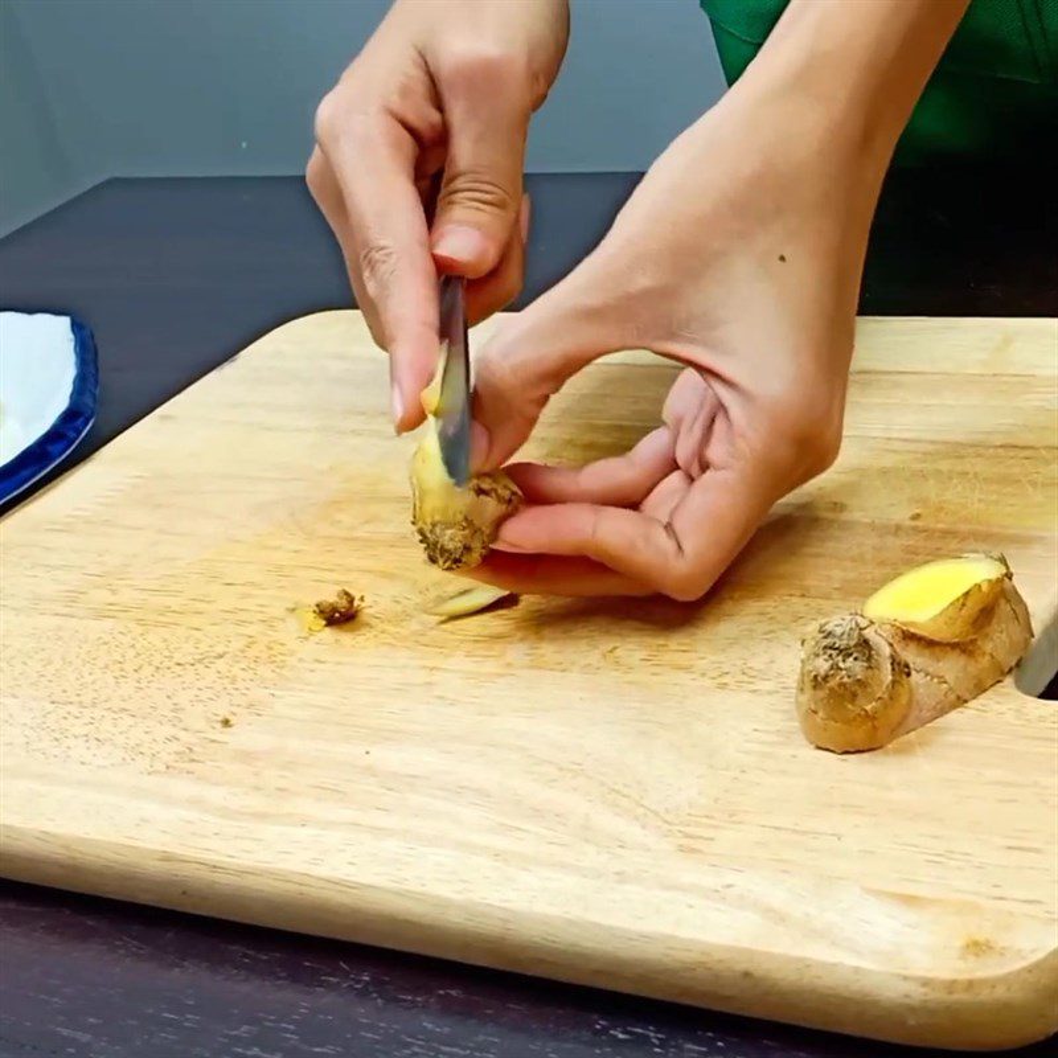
> What distance separates the spot at column 378, row 853 from the camera (m)?
Around 0.511 m.
> How far into the scene is the peeled ginger piece @ column 911, row 652, counting from the camera (m)?
Around 0.521 m.
> Any idea how far the peeled ginger piece @ column 911, row 652 is from the spot at column 857, row 652 (m)?
Around 0.018 m.
> What's the distance from my viewpoint to the small knife (m)?
Around 0.587 m.
> depth from camera for the spot at column 857, row 652
(in m)
Around 0.512 m.
> Give me the range from the camera to the spot at column 1033, row 431. (in m)
Around 0.628 m.
> Determine the distance from the spot at column 1033, row 431 to the small knife @ column 455, row 381. (in m)
Around 0.176 m.
